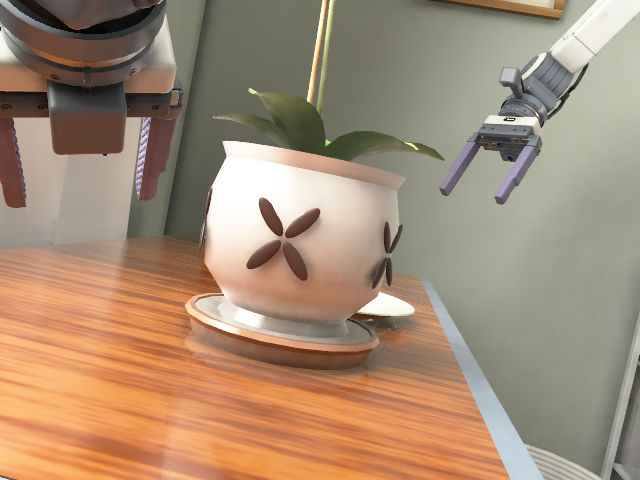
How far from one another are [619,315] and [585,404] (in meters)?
0.211

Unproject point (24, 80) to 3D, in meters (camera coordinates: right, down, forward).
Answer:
(-0.129, -0.070, 0.259)

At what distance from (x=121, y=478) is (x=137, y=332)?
0.194 meters

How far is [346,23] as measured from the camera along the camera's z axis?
1.343 meters

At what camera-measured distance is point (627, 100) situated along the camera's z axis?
127.8cm

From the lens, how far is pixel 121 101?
10.37 inches

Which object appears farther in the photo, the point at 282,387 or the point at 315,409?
the point at 282,387

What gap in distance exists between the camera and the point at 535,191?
1309 millimetres

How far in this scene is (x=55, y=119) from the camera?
0.838ft

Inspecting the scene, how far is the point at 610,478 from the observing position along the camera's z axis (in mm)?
1314

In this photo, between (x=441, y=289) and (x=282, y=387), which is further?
(x=441, y=289)

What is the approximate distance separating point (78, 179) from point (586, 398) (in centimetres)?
113.2

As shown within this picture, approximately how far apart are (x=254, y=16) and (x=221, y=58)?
0.400ft

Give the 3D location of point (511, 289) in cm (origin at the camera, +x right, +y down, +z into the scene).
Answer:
(42.7, 11.0, 132.3)

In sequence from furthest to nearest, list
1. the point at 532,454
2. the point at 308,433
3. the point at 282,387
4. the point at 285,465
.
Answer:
the point at 532,454 > the point at 282,387 > the point at 308,433 > the point at 285,465

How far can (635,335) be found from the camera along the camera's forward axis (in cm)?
126.9

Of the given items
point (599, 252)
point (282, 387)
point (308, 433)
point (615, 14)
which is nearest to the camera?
point (308, 433)

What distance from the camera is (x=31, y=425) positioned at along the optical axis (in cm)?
23.5

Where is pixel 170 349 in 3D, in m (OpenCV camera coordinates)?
(-0.094, 0.068, 0.371)

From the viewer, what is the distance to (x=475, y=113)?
1.317 metres

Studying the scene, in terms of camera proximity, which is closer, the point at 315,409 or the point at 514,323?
the point at 315,409

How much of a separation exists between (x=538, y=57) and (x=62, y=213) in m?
0.751

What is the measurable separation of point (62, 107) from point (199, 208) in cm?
116.3
